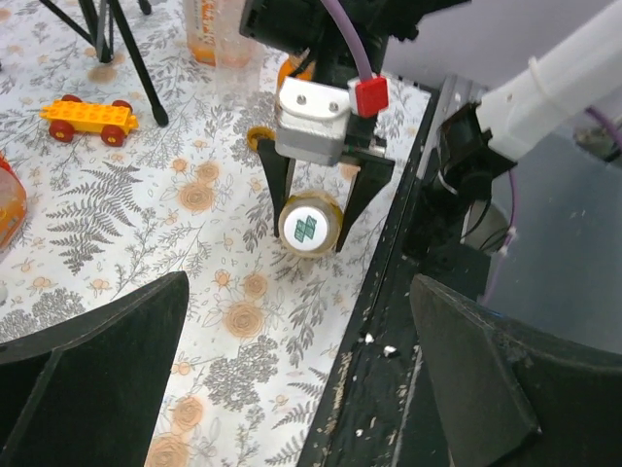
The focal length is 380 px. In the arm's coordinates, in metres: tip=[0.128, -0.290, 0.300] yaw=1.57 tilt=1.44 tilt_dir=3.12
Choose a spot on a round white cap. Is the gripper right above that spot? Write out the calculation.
Round white cap: pixel (305, 226)
Going straight down, the gripper lands at: (255, 399)
Offset right in the picture ≈ 0.015 m
Offset up in the picture ≈ 0.074 m
Picture right, in the arm's axes = (cos(yaw), sin(yaw)) = (cos(1.57), sin(1.57)) = (0.001, 1.000)
Picture up, in the arm's axes = (-sin(yaw), cos(yaw)) = (-1.000, 0.001)
Move = offset right × picture right + offset up × picture up = 0.015 × (0.001, 1.000) + 0.074 × (-1.000, 0.001) = (-0.074, 0.015) m
New position = tip + move = (0.128, -0.290) + (-0.074, 0.015) = (0.054, -0.275) m
Length of the move = √((-0.074)² + 0.015²) = 0.076 m
Lined up (within 0.02 m)? 0.076 ≥ 0.02, so no
